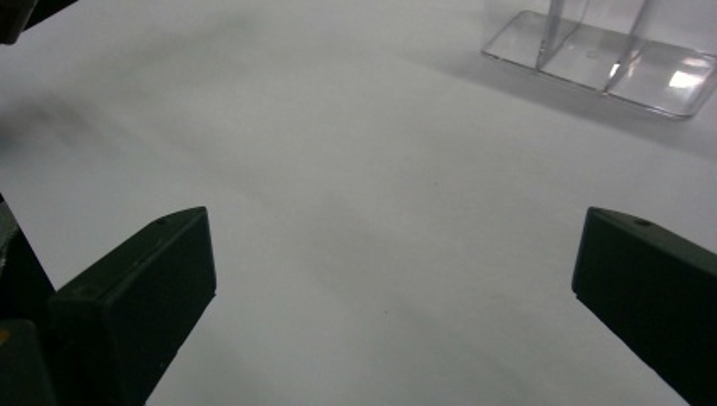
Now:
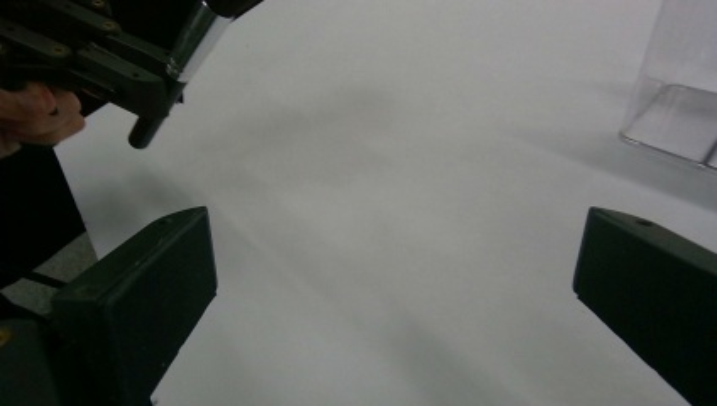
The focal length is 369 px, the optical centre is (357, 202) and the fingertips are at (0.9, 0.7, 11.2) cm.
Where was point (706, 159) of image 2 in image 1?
[537, 66]
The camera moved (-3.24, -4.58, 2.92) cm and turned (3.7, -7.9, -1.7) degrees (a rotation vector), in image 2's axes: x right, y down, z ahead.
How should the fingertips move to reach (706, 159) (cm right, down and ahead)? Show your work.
In image 1: (537, 66)
Lens distortion: small
Without the rotation = (537, 66) rotated by (-3.7, 7.9, 1.7) degrees = (604, 89)
Shift in x = 604 - 706 = -102 px
Pixels from centre = 604 - 357 = 247 px
Depth = (focal length * move right - pixels from centre * move ahead) / shift = (369 * (-3.24) - 247 * 2.92) / (-102) = (-1195.56 - 721.24) / (-102) = -1916.8 / (-102) = 18.8 cm
Right of the camera = (x - centre x) * depth / focal length = (706 - 357) * 18.8 / 369 = 17.8 cm
Down from the camera = (y - centre y) * depth / focal length = (159 - 202) * 18.8 / 369 = -2.2 cm
From the fingertips = (right, down, depth) - fingertips = (17.8, -2.2, 18.8) - (0.9, 0.7, 11.2) = (16.9, -2.9, 7.6) cm
Between the fingers? no
